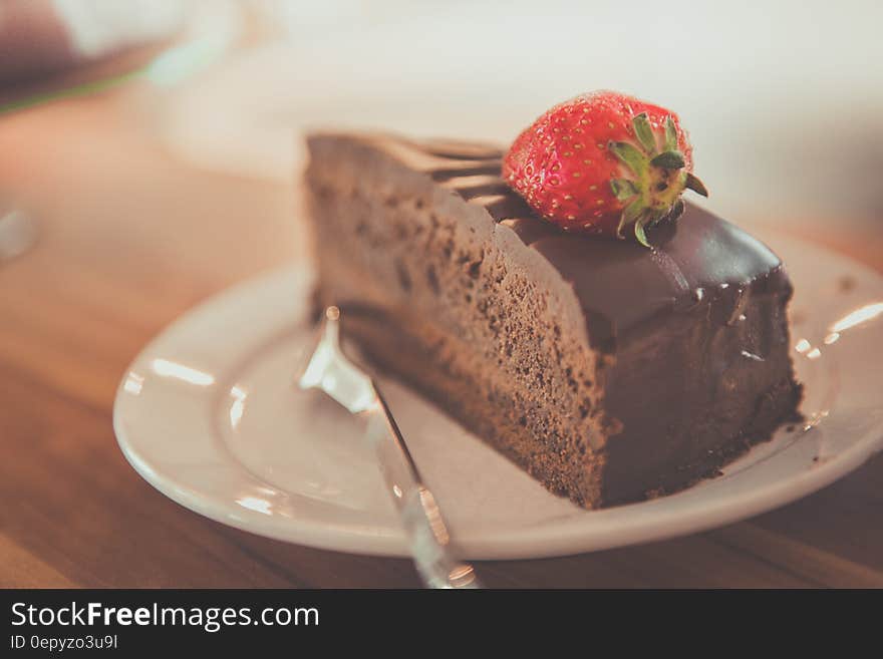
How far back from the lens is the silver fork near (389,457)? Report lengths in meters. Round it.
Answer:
Roughly 0.26 metres
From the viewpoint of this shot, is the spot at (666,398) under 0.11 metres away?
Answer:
Nope
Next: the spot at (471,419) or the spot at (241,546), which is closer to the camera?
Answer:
The spot at (241,546)
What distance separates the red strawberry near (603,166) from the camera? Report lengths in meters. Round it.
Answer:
Roughly 0.24 metres
